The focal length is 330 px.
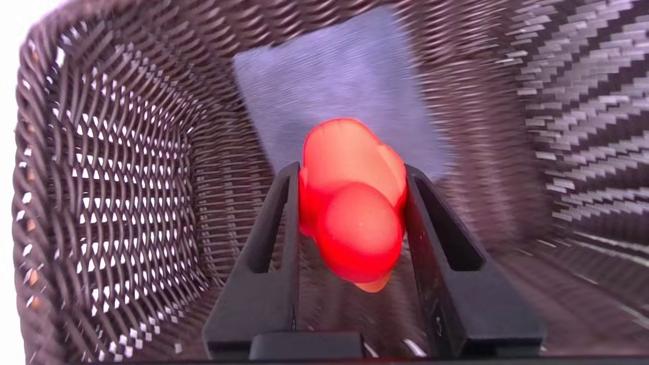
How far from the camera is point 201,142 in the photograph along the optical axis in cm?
24.6

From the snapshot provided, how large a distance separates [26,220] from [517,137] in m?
0.271

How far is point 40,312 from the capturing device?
143 mm

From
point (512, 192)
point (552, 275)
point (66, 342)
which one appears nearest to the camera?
point (66, 342)

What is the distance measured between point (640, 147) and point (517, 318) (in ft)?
0.456

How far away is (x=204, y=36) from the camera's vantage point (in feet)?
0.600

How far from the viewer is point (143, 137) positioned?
0.208 metres

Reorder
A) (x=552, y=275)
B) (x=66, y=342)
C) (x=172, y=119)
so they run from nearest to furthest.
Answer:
(x=66, y=342), (x=552, y=275), (x=172, y=119)

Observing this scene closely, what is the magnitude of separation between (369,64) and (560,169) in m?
0.128

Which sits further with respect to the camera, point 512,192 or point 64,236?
point 512,192

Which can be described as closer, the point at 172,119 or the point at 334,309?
the point at 334,309

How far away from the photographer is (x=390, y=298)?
0.180m

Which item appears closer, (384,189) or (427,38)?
(384,189)

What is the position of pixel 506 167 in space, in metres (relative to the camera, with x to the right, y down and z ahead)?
(0.116, -0.011, 0.206)

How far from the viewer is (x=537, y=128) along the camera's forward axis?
200 millimetres

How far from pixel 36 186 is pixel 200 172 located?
0.101m

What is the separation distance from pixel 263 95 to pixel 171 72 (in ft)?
0.265

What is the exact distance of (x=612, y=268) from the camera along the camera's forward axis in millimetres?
155

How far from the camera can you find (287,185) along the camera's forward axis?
0.116 metres

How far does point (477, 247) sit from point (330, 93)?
109mm

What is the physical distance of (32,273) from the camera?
0.145m

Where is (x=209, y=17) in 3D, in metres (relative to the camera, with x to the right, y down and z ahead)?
(-0.061, -0.089, 0.173)

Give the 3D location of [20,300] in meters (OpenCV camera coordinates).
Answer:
(-0.134, 0.051, 0.143)
